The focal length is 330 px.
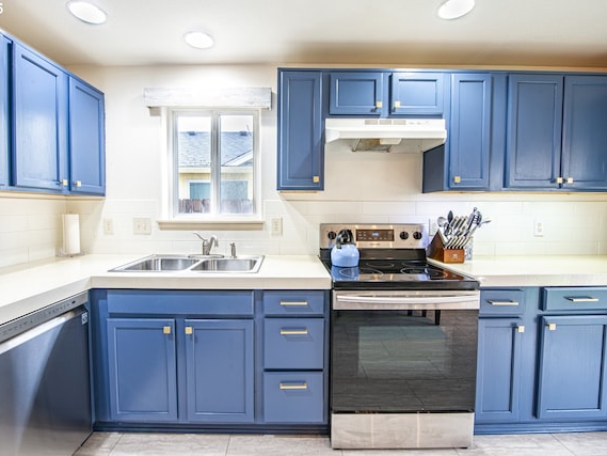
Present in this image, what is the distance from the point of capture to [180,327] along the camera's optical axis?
67.0 inches

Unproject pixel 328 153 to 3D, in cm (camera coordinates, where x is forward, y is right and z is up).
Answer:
(234, 17, 53)

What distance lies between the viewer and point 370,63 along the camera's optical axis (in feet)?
7.63

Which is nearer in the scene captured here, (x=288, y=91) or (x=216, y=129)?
(x=288, y=91)

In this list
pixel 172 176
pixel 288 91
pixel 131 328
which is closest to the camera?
pixel 131 328

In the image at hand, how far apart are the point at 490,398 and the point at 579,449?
1.71 ft

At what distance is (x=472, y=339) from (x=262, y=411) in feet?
3.84

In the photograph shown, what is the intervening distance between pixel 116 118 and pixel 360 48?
1.75 m

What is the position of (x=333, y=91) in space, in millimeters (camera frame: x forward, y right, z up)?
(2033, 183, 848)

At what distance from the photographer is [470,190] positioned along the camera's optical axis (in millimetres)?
2106

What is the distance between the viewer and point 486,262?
218cm

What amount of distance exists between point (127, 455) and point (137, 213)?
4.89ft

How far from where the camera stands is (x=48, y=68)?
1.72m

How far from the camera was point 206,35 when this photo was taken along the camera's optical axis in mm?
1926

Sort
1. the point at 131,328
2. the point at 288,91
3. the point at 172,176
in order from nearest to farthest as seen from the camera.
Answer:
the point at 131,328 < the point at 288,91 < the point at 172,176

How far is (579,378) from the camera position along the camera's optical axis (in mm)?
1826

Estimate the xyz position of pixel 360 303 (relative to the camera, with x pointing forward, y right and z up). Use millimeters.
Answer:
(1651, 283, -381)

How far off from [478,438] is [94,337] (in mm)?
2170

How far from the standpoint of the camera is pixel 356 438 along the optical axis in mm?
1721

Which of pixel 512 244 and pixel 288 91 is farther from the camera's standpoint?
pixel 512 244

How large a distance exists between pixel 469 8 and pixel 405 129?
0.65 metres

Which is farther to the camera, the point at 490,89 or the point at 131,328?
the point at 490,89

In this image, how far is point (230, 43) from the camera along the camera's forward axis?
6.68 ft
